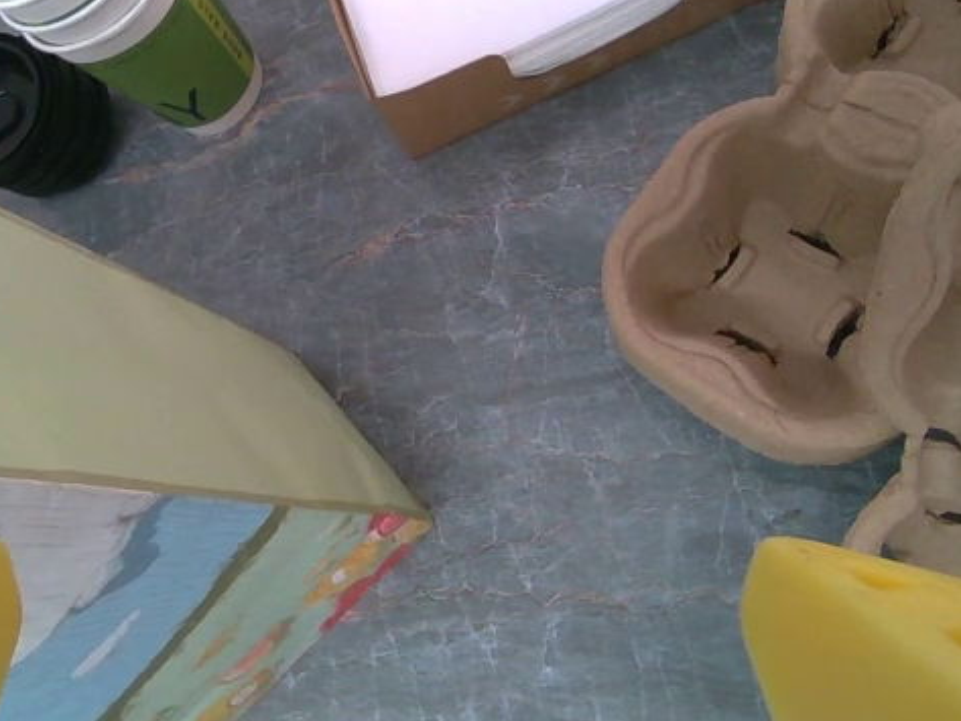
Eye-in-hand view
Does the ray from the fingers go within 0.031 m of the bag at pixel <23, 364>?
No.
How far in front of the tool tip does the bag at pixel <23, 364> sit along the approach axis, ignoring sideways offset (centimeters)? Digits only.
7.1
